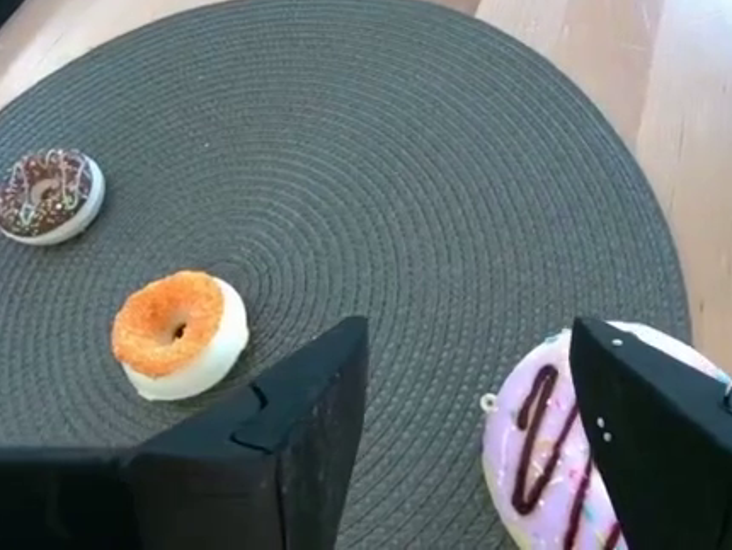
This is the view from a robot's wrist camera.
Question: If air were blown at the mini brown donut near (50, 193) from the photo's middle outward, which way would the mini brown donut near (50, 193) be pushed, left or right?
Answer: left

Question: If a sideways scanning beam hits the mini brown donut near (50, 193) after the orange sprinkled donut near (177, 326), is it travelling toward the left or right?
Answer: left

Question: Using the usual image convention with the origin at the top-left corner, which has a smaller row index: the mini brown donut near (50, 193) or the orange sprinkled donut near (177, 326)?
Answer: the mini brown donut

Question: If you had to point to where the orange sprinkled donut near (177, 326) is, would you point right or left of centre?
Answer: left

